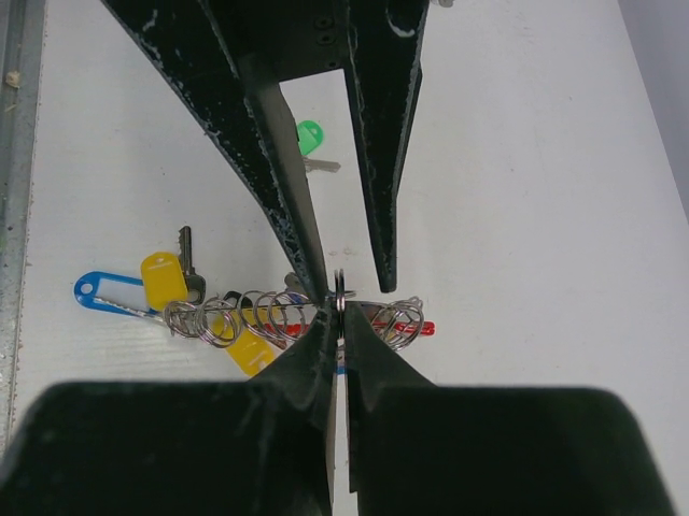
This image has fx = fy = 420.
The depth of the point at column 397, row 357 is 9.4 centimetres.
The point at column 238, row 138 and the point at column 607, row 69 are 63.8 centimetres apart.
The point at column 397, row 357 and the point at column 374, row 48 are 6.7 centimetres apart.
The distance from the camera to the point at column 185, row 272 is 25.9 centimetres.
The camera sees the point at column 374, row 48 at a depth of 8.8 centimetres.
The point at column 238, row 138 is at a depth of 10.0 centimetres.
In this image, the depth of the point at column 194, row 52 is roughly 8.6 centimetres.
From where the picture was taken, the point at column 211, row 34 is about 8.5 centimetres away.
